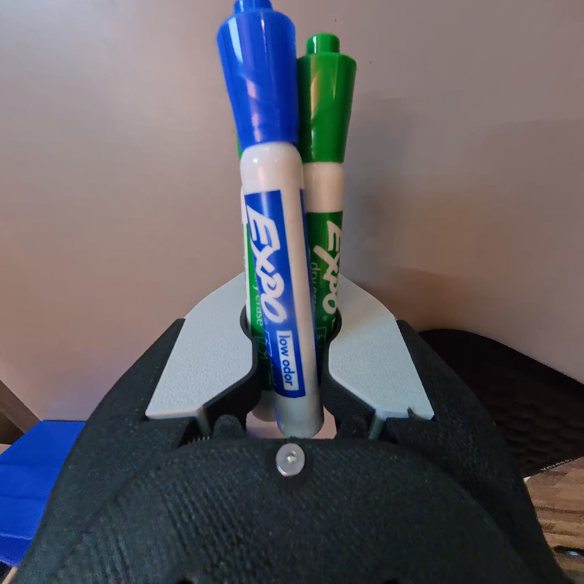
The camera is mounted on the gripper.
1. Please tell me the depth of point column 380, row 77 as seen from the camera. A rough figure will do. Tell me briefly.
I'd estimate 11 cm.
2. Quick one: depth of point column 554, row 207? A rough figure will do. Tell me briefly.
It's about 12 cm away.
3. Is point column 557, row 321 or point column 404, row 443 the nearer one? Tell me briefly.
The closer one is point column 404, row 443.
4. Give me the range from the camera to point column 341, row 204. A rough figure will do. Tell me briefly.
I'd estimate 8 cm.
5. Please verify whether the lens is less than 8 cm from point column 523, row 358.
No
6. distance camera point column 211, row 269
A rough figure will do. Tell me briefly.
About 17 cm from the camera.
